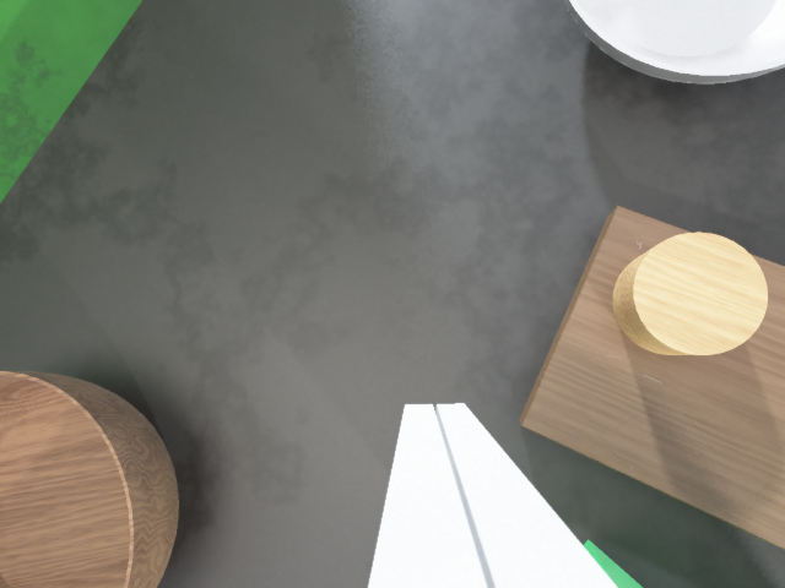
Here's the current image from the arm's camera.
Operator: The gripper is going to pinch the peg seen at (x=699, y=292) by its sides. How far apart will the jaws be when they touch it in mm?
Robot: ~41 millimeters
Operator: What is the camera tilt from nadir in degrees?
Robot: ~12 degrees
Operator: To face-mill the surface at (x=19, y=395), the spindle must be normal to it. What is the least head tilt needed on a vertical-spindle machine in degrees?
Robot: ~69 degrees
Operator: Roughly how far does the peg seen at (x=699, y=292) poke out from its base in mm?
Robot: ~29 millimeters
